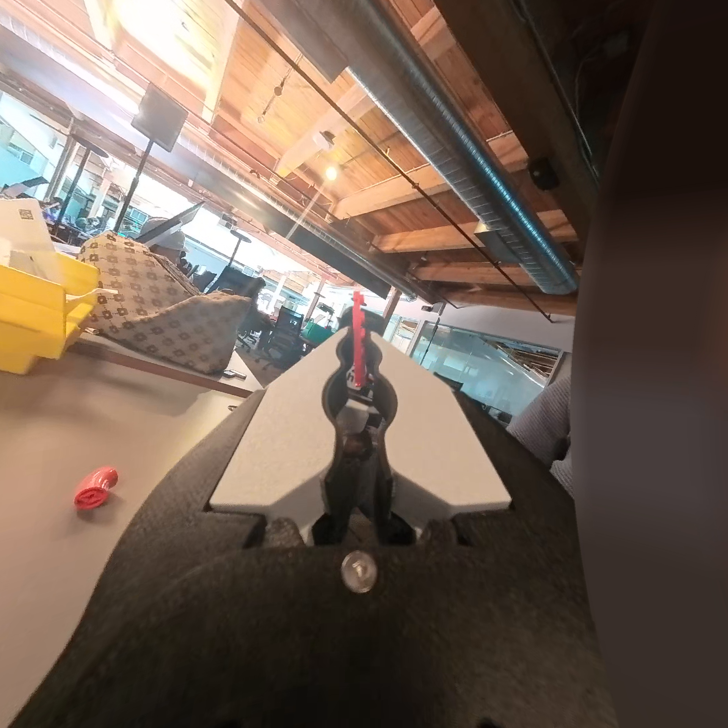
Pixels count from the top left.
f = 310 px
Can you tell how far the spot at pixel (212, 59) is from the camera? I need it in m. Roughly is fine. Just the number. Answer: 3.81
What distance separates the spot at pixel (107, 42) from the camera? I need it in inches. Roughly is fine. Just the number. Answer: 148
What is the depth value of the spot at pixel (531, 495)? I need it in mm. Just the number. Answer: 66
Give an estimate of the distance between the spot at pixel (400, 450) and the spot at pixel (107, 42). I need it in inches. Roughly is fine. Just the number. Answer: 247
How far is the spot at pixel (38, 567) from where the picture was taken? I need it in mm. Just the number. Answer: 146
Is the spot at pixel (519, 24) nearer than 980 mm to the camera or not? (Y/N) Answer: N
